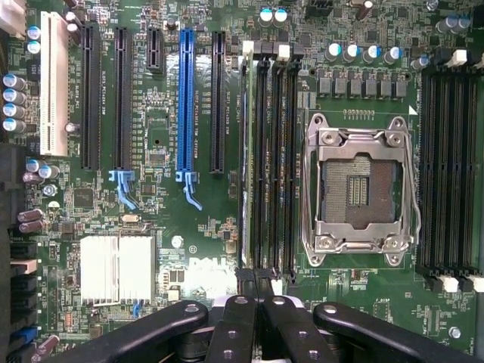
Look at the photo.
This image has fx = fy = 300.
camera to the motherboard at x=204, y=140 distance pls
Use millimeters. 198 mm
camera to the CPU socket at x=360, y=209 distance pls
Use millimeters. 201 mm
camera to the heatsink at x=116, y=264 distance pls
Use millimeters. 188 mm
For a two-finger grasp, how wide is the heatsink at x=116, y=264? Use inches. 1.8 in
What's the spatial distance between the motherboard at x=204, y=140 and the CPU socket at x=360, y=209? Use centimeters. 11.5 cm
